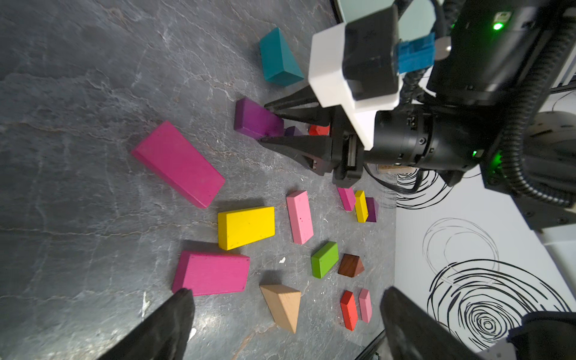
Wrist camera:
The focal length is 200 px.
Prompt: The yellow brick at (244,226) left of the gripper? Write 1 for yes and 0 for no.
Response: 1

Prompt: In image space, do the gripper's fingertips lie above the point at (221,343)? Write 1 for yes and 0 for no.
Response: 1

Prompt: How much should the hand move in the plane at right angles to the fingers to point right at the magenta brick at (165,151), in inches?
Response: left by 3.2 inches, then up by 1.7 inches

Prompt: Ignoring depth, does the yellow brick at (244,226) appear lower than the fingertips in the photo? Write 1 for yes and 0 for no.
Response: 0

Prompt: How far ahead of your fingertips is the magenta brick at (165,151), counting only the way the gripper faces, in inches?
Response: 2.7 inches

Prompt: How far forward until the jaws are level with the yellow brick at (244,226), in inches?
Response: 3.4 inches

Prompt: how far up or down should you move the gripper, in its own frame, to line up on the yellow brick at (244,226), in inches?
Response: down by 1.2 inches

